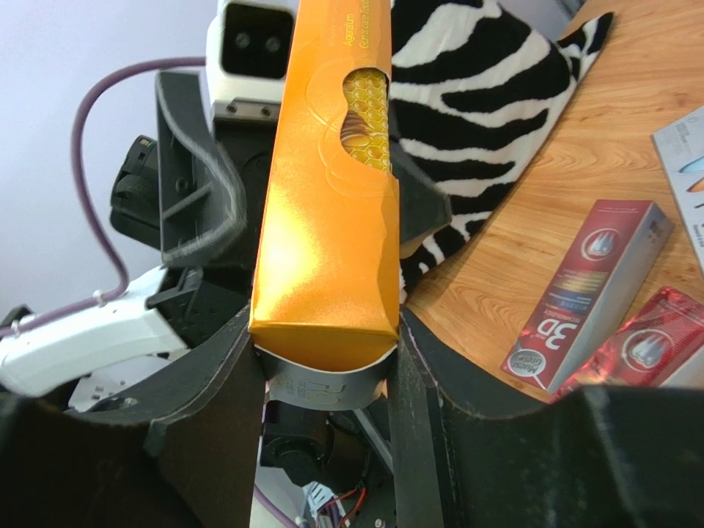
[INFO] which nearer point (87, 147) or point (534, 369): Point (534, 369).
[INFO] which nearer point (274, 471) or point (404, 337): Point (404, 337).
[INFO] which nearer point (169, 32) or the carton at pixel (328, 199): The carton at pixel (328, 199).
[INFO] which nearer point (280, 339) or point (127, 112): Point (280, 339).
